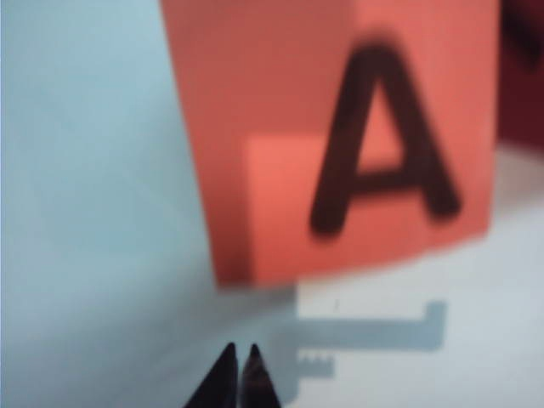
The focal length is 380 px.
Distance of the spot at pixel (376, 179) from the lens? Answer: ~0.066 m
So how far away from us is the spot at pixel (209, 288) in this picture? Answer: ~0.131 m
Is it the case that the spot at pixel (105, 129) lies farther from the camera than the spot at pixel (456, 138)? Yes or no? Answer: yes
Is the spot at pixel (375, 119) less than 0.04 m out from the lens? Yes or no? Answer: no
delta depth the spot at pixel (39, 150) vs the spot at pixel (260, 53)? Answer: ~0.058 m
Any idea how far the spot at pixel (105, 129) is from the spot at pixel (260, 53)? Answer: ~0.074 m
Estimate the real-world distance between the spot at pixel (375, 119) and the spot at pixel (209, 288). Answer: ~0.089 m
